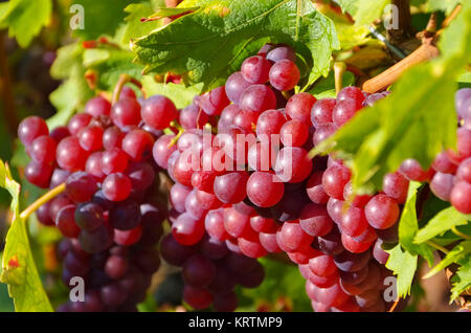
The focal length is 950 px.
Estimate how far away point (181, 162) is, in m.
0.479
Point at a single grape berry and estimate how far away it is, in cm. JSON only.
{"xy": [265, 189], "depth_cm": 44.6}
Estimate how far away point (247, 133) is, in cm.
45.7
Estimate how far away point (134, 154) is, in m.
0.527
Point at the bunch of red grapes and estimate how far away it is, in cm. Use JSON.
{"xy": [102, 200], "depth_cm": 53.1}
